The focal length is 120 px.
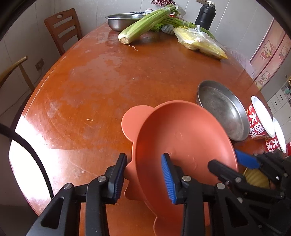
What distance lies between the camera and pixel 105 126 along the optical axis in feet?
0.48

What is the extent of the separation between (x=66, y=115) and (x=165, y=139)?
14.4cm

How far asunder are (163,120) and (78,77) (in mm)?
180

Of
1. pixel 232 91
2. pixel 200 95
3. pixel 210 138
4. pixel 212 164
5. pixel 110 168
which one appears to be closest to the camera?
pixel 110 168

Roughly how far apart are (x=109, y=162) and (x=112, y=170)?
3.9 cm

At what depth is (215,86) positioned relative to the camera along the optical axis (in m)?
0.22

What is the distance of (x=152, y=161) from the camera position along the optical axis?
120mm

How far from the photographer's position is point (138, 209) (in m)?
0.10

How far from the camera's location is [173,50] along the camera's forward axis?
1.016 ft

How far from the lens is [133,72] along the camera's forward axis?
0.21 metres

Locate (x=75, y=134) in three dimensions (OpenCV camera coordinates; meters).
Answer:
(-0.093, 0.020, 0.133)

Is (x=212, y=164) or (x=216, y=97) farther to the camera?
(x=216, y=97)

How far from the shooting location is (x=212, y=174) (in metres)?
0.12

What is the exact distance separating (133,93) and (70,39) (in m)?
1.14

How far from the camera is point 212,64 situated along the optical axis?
0.33m

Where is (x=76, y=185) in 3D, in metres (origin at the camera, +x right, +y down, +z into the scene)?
(-0.079, 0.075, 0.100)

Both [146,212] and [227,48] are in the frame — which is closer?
[146,212]
